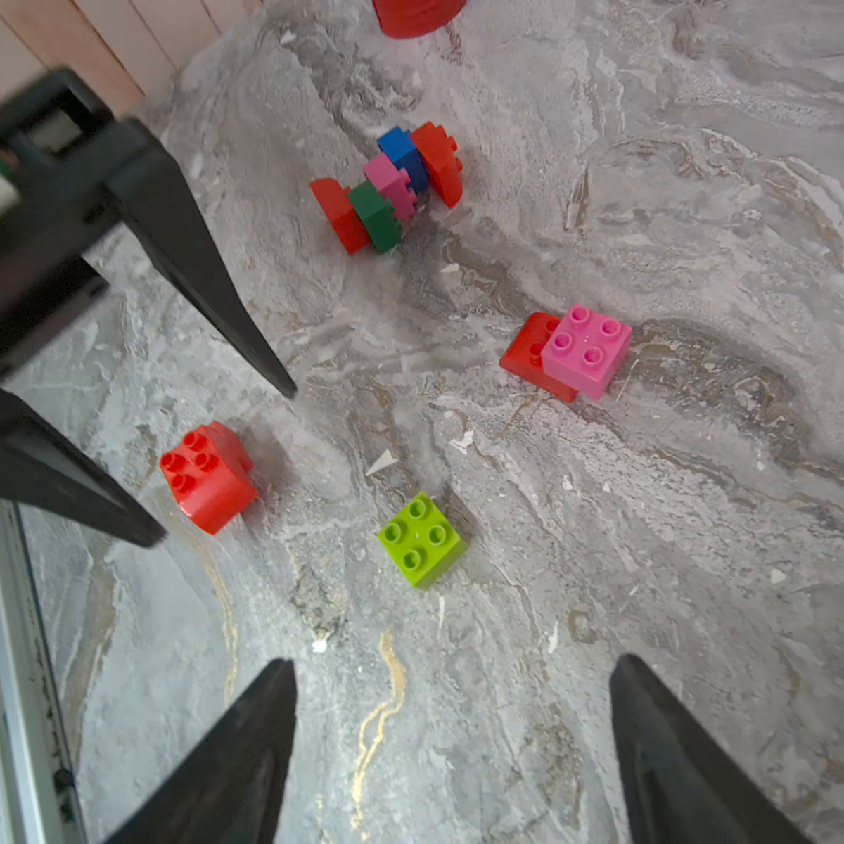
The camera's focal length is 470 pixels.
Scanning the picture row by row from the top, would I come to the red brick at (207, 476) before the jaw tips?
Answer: yes
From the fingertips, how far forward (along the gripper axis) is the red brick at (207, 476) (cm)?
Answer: 15
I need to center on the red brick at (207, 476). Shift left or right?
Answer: left
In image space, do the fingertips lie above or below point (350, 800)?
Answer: above
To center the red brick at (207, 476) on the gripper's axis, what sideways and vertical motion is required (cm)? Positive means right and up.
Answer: -14, -5
